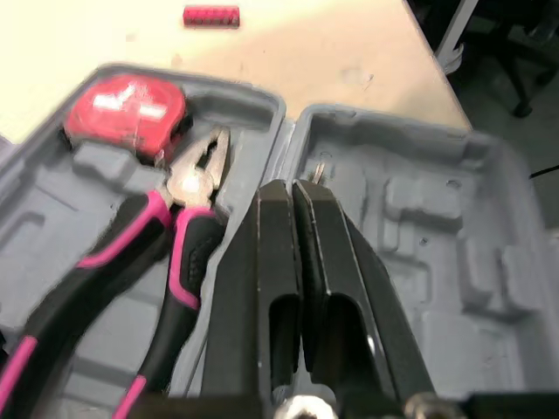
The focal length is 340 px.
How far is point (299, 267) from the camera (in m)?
0.064
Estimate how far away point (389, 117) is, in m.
0.167
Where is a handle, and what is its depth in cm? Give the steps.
Pixel: (198, 235)
Edges: (147, 391), (206, 209)
Size in the image = √((206 − 147)² + (391 − 209)²) = 191 px
Real size ≈ 6.8 cm
Depth = focal length × real size ÷ size in the image = 340 × 6.8 ÷ 191 = 12.1 cm
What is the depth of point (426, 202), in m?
0.152
